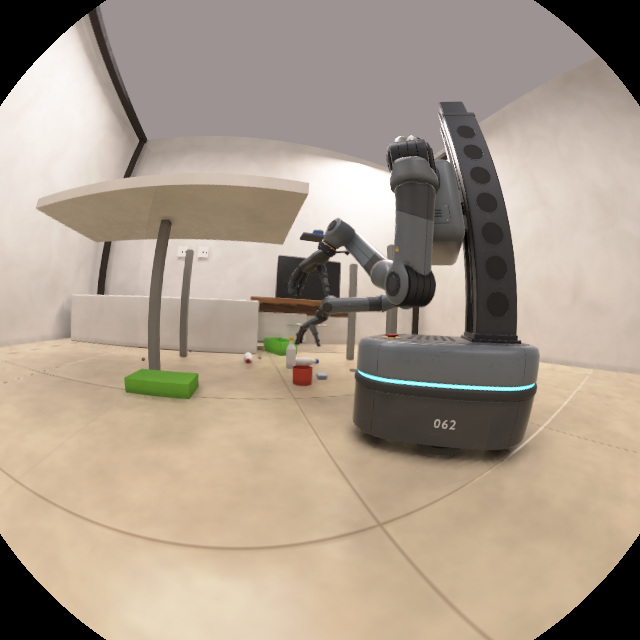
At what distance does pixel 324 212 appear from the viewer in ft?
9.26

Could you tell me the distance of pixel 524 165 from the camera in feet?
4.27

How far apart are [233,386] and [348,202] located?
2.89 meters

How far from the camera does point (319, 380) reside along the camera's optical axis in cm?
107.9

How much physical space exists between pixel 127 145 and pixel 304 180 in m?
2.54

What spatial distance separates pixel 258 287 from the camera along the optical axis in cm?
259.4

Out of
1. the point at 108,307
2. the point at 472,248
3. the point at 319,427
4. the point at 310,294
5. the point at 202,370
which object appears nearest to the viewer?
the point at 472,248

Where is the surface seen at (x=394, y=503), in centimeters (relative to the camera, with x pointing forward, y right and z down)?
(27.2, 11.8, 28.9)

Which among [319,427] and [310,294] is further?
[310,294]

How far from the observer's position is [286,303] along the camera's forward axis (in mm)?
2014

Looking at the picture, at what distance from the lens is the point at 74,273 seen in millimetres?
1346

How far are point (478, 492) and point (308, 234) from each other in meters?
1.49

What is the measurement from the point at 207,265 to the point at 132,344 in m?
1.29

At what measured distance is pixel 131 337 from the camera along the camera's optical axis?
1.44 metres

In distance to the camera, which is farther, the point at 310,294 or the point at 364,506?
the point at 310,294

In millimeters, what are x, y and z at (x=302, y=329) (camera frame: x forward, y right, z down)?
(1120, -85, 46)

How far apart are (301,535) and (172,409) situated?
541mm

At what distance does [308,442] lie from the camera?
487 millimetres

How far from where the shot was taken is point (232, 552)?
163mm

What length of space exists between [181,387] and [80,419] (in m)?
0.37

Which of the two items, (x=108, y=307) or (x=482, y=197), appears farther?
(x=108, y=307)

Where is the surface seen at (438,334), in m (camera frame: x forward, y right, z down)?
(2.748, 1.542, 0.189)

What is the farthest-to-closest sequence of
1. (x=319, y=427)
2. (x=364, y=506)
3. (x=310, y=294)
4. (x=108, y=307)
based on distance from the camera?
(x=310, y=294)
(x=108, y=307)
(x=319, y=427)
(x=364, y=506)
